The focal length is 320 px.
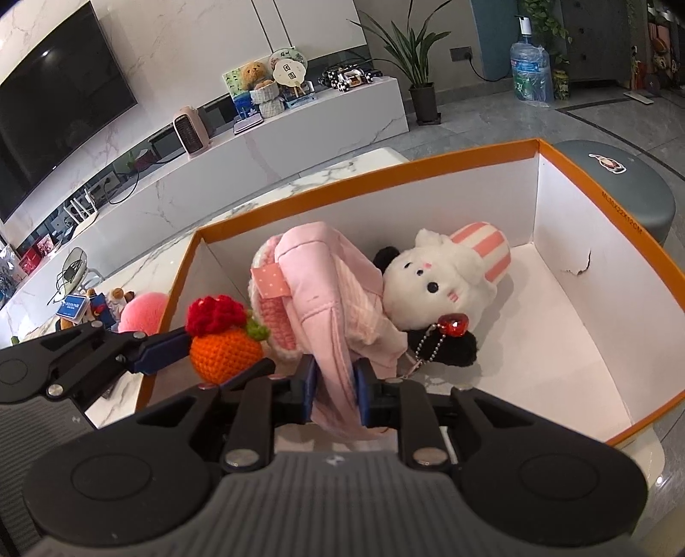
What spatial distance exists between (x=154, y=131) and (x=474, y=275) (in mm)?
1719

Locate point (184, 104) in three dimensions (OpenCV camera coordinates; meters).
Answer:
(-0.761, -0.924, 1.281)

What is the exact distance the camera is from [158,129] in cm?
131.4

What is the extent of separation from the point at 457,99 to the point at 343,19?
33.92 inches

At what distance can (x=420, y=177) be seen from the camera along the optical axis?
0.217 metres

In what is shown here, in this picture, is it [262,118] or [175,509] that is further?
[262,118]

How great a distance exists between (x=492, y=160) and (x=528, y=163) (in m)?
0.035

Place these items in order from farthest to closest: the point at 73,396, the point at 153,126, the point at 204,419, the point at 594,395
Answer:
the point at 153,126 → the point at 594,395 → the point at 73,396 → the point at 204,419

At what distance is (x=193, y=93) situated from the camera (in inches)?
49.64

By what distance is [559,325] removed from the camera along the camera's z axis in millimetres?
208

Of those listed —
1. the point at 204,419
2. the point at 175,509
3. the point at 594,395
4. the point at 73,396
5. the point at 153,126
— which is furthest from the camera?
the point at 153,126

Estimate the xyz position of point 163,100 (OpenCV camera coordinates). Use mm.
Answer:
(-863, -938, 1227)

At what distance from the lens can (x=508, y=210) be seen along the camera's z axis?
24.1 cm

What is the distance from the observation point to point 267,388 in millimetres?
83

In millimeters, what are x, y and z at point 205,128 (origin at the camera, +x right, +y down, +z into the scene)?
(-671, -820, 1398)

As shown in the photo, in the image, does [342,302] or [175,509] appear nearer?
[175,509]

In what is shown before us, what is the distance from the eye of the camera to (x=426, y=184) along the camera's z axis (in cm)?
22.1

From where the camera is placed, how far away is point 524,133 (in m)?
1.215

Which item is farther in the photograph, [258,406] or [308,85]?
[308,85]

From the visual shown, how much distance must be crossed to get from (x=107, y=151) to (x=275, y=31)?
3.483 ft

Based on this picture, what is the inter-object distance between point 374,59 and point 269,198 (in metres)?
1.440

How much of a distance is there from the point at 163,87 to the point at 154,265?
131.2 cm

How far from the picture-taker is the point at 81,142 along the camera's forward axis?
1.091 meters
